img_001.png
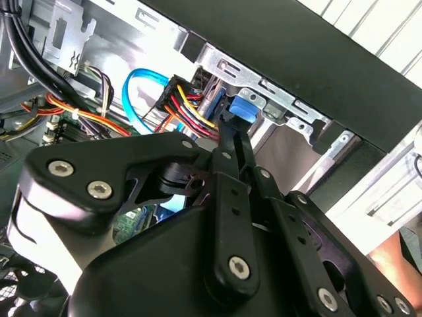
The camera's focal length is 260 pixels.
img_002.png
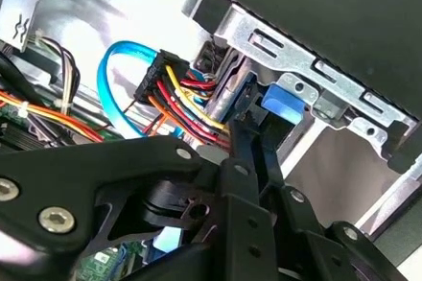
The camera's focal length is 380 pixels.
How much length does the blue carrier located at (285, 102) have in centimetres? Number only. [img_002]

1.7

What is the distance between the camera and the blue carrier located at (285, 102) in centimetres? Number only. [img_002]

14.9

